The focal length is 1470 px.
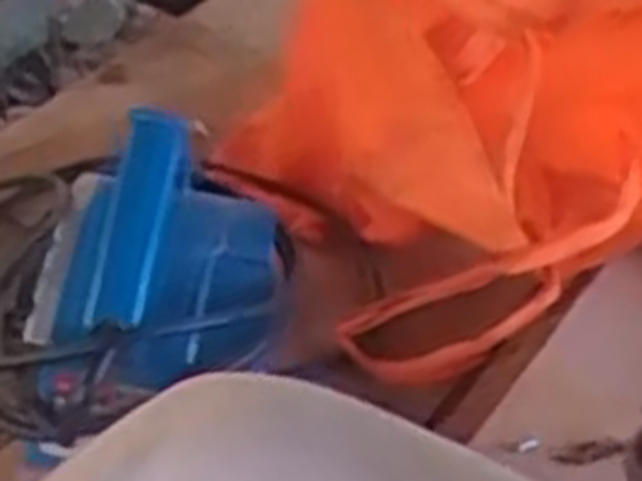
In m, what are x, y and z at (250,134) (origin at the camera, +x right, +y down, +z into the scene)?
(-0.052, -0.079, 1.089)

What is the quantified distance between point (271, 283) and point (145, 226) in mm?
87

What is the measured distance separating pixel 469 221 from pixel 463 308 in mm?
57

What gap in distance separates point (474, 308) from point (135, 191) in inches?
10.14

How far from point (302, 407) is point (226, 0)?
0.92m

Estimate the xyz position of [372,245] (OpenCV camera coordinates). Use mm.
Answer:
(38, 4, 1092)

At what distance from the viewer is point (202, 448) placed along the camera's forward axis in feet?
1.55

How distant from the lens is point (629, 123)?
1.03 meters

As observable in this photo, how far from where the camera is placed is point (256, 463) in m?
0.47

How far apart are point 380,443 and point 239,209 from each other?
443mm

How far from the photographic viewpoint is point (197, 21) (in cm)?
131.9

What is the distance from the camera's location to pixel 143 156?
839 millimetres

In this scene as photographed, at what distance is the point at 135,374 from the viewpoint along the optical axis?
0.81m

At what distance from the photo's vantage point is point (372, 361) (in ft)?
3.04

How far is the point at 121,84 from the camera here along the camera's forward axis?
3.970 ft

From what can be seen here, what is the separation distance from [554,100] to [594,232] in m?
0.11

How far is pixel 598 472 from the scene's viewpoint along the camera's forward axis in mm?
821

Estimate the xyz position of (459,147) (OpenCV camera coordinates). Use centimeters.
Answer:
(8.8, -5.9, 95.5)
